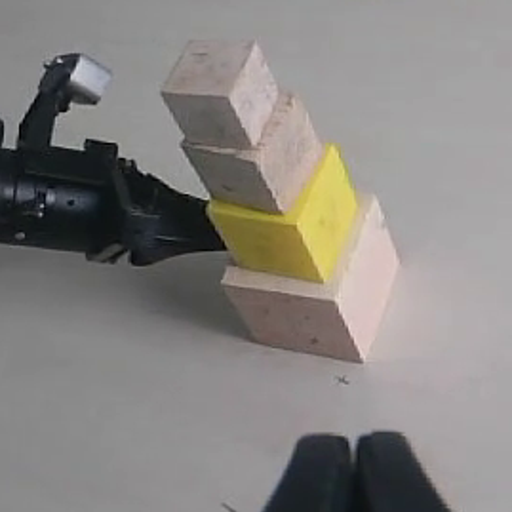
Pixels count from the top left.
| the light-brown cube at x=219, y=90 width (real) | 5.8 cm |
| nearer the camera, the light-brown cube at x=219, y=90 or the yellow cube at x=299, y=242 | The light-brown cube |
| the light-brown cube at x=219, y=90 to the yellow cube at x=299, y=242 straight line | 10.7 cm |
